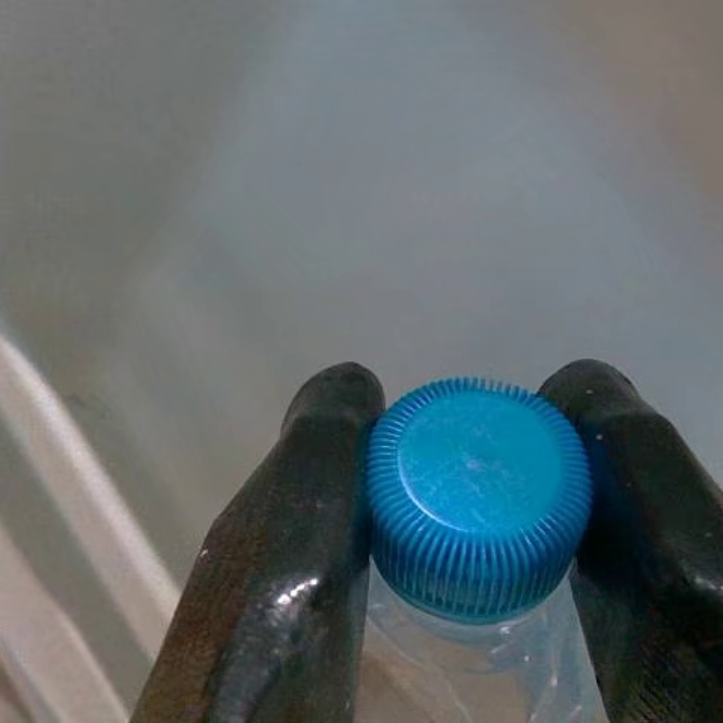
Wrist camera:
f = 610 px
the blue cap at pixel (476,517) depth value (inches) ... 3
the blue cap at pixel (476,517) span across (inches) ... 1
